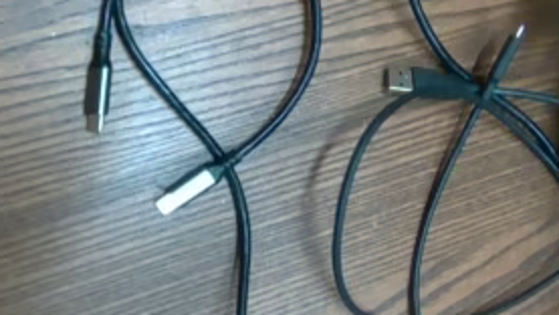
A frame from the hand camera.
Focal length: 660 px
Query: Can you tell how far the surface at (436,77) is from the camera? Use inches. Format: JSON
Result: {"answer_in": 13.2}
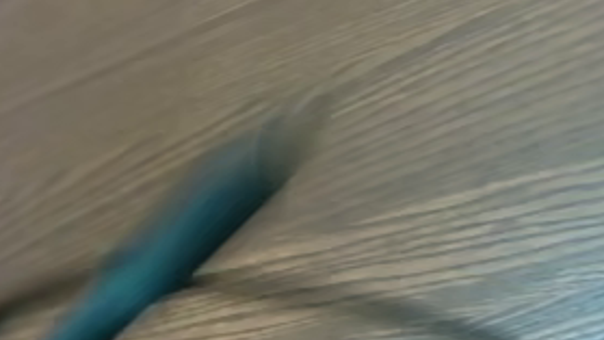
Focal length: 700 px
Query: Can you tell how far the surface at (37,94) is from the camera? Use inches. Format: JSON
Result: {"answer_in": 25.5}
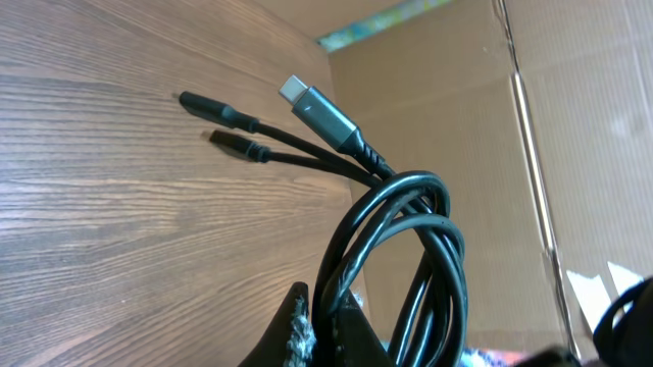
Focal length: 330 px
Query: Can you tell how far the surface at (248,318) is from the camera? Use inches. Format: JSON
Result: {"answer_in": 20.8}
